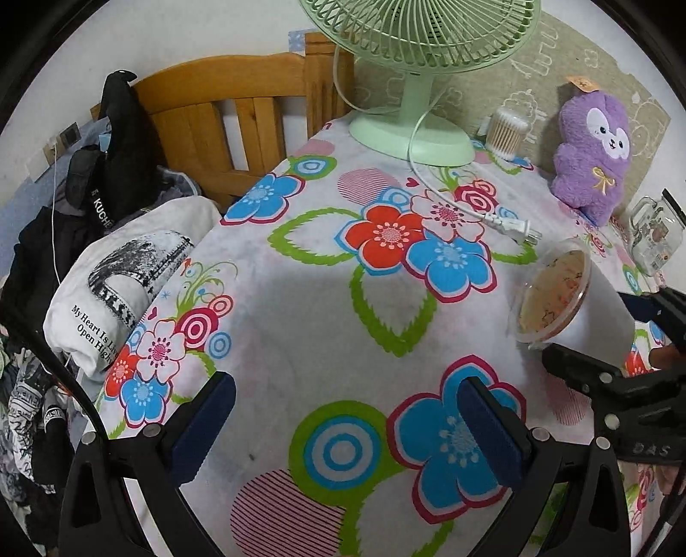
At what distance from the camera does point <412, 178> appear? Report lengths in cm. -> In camera coordinates, point <412, 178> has a depth of 24.2 cm.
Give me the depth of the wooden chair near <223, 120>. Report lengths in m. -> From the viewpoint of this photo, the wooden chair near <223, 120> is 0.451 m away.
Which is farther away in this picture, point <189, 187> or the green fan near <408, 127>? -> Given point <189, 187> and the green fan near <408, 127>, the farther one from the lens is point <189, 187>.
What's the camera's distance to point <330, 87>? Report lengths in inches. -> The distance between the lens and point <330, 87> is 12.4 in.
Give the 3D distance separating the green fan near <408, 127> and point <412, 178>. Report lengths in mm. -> The green fan near <408, 127> and point <412, 178> sit about 95 mm from each other.
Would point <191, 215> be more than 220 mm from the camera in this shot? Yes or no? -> Yes
